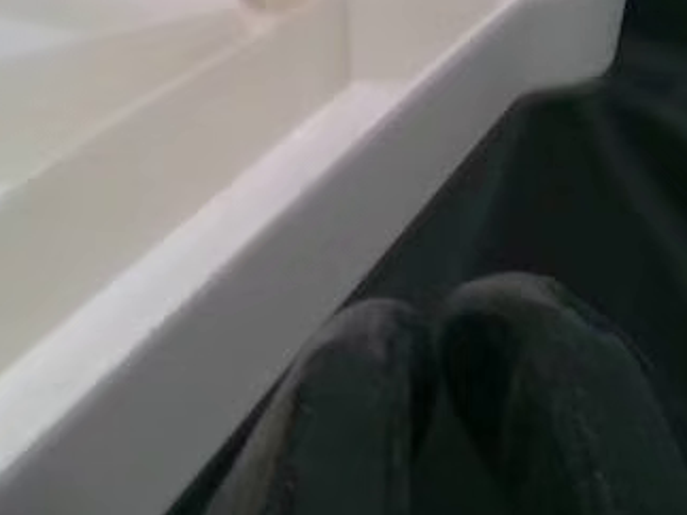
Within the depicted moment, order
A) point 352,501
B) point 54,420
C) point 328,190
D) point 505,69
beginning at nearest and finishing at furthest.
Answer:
point 352,501 → point 54,420 → point 328,190 → point 505,69

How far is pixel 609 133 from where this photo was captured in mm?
225

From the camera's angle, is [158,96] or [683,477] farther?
[158,96]

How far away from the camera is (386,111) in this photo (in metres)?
0.17

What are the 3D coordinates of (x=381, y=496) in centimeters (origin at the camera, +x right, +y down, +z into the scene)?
(0.3, 1.7, 6.2)

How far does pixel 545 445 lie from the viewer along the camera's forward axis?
0.223 ft

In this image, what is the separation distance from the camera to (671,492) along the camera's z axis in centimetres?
6.1

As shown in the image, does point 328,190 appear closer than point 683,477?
No

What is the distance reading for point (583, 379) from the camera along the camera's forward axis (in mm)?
71

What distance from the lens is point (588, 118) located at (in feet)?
0.77

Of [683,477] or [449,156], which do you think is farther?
[449,156]

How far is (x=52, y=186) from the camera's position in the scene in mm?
156

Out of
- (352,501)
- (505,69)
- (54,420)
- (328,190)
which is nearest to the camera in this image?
(352,501)

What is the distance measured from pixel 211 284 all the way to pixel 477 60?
10.6 cm

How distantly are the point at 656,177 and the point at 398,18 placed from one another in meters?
0.09

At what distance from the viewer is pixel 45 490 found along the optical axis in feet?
0.36

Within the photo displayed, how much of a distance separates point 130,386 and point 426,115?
97 millimetres

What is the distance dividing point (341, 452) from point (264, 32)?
6.45 inches

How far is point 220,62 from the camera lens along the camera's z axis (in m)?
0.20

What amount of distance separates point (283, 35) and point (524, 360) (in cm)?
15.9

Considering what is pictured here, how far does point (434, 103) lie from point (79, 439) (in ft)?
0.36

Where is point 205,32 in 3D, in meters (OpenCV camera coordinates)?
(-0.038, -0.062, 0.238)

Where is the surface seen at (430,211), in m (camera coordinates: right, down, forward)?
(0.020, -0.011, 0.200)
